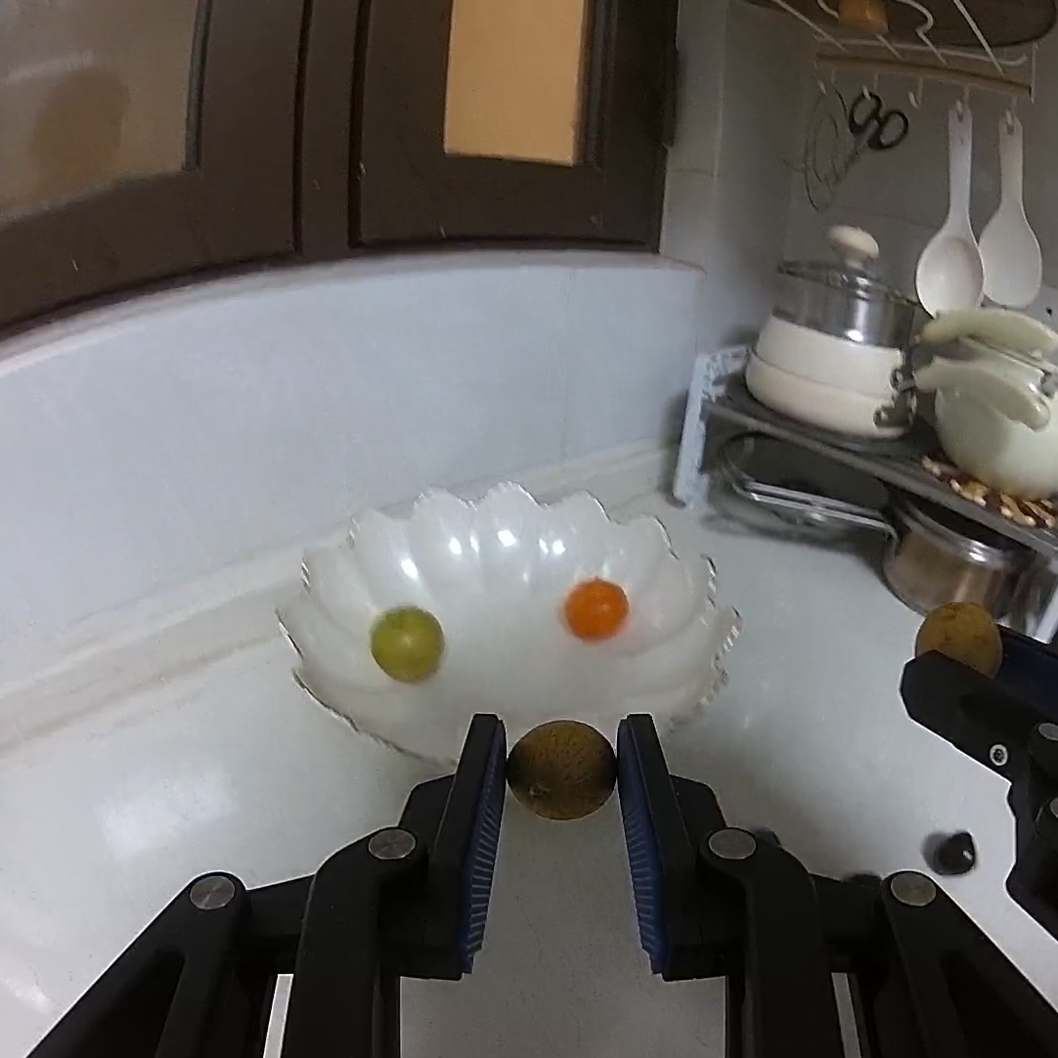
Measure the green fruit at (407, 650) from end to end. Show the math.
Actual size ~ 4.8 cm
Opposite edges: (407, 606), (407, 683)
Size in pixels = 683 - 606 = 77 px
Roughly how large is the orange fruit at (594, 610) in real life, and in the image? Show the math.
Actual size ~ 4.5 cm
Opposite edges: (584, 640), (606, 581)
Size in pixels = sqrt((606 - 584)**2 + (640 - 581)**2) = 63 px
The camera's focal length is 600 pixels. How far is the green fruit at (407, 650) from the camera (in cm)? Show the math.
Distance = focal length * actual size / size in pixels = 600 * 4.8 / 77 = 37.4 cm
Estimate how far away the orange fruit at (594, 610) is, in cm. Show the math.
Distance = focal length * actual size / size in pixels = 600 * 4.5 / 63 = 42.9 cm
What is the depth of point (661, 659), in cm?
39.7
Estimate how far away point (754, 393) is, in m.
0.541
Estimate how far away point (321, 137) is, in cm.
33.1
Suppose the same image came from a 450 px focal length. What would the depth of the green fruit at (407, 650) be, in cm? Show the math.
Distance = focal length * actual size / size in pixels = 450 * 4.8 / 77 = 28.1 cm
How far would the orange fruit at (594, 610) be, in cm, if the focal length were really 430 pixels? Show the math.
Distance = focal length * actual size / size in pixels = 430 * 4.5 / 63 = 30.7 cm
